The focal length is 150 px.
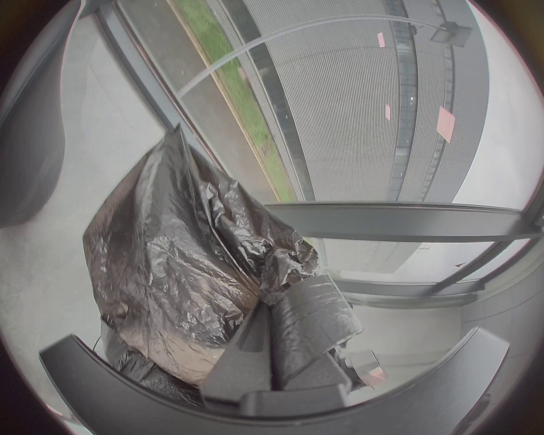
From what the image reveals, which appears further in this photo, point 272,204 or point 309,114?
point 272,204

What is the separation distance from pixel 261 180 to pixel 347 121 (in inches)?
18.39

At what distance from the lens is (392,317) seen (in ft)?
4.869

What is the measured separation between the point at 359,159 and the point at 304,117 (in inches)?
9.86

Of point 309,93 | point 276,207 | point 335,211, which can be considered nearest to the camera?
point 309,93

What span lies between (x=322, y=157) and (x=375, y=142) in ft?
0.648

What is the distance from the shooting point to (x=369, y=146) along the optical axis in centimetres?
41.9

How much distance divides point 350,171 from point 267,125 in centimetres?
36.4

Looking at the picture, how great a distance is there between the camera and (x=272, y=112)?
16.62 inches

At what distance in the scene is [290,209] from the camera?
31.07 inches

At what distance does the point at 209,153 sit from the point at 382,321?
2706 millimetres

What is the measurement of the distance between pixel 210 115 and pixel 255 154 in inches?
9.68

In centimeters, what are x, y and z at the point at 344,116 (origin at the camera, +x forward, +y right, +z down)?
(36.7, 22.2, -31.1)

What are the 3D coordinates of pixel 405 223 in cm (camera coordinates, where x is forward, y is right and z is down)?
(50.5, 58.7, 2.2)

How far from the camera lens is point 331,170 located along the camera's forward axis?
1.810 feet

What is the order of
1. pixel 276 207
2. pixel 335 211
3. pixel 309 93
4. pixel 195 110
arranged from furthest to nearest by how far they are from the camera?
pixel 276 207
pixel 335 211
pixel 195 110
pixel 309 93

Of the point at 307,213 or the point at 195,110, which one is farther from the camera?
the point at 307,213

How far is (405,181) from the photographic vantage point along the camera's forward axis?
18.54 inches

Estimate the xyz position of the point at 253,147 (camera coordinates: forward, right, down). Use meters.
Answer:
(0.566, -0.075, -0.292)

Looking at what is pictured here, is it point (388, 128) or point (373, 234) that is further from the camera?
point (373, 234)

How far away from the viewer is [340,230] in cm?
61.4

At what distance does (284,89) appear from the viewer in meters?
0.352

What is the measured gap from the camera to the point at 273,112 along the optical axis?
0.422 m
